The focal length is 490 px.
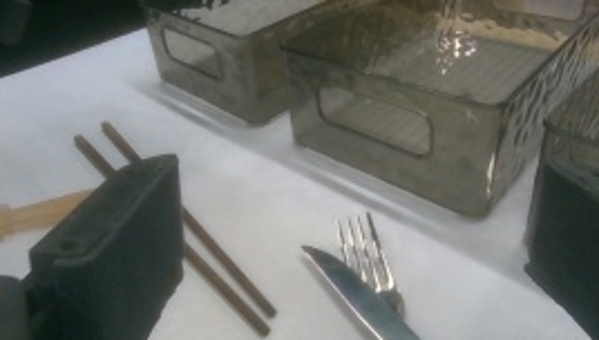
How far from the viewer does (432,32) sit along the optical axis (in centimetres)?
46.5

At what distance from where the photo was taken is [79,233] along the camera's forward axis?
7.3cm

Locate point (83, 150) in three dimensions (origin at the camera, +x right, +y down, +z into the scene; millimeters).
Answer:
(-166, -15, 378)

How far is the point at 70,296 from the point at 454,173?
9.13 inches

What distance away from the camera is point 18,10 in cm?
21.4

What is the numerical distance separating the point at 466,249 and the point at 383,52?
8.16 inches

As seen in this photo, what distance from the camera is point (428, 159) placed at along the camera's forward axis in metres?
0.275

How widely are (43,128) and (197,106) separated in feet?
0.429

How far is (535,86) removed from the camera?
261 mm

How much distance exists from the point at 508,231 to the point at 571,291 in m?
0.200

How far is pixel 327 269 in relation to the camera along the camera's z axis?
0.251 meters

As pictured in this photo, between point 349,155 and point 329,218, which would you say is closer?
point 329,218

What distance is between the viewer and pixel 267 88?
1.215 ft

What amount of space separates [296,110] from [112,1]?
974mm

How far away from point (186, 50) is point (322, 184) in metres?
0.175

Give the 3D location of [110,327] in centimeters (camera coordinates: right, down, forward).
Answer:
(-2.8, 2.3, 7.3)

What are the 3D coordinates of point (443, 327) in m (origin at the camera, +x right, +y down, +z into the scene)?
(0.067, 0.073, 0.226)

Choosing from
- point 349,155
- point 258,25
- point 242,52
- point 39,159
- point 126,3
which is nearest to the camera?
point 349,155

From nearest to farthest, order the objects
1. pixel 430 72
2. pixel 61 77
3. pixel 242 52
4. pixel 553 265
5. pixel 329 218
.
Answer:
pixel 553 265 → pixel 329 218 → pixel 242 52 → pixel 430 72 → pixel 61 77

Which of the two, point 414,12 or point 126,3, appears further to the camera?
point 126,3

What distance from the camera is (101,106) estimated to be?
17.27 inches

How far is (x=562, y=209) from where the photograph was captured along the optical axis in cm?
8.1

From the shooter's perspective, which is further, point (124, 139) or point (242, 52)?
point (124, 139)
